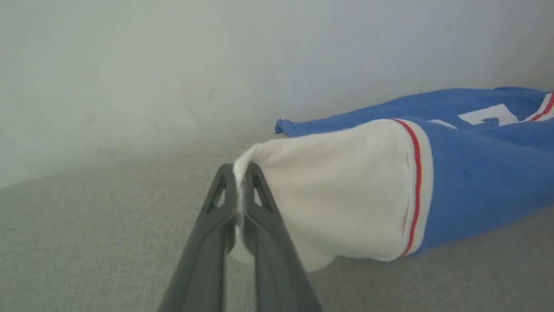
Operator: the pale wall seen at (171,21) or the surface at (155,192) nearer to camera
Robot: Closer: the surface at (155,192)
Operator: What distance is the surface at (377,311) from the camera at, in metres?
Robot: The camera is 0.178 metres from the surface at (377,311).
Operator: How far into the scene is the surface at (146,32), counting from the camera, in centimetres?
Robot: Looks like 31.7 centimetres.
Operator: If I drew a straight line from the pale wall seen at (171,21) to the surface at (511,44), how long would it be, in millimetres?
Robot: approx 516 millimetres
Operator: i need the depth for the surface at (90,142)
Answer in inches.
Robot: Roughly 16.4 inches from the viewpoint.
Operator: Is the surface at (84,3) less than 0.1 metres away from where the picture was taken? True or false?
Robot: False.
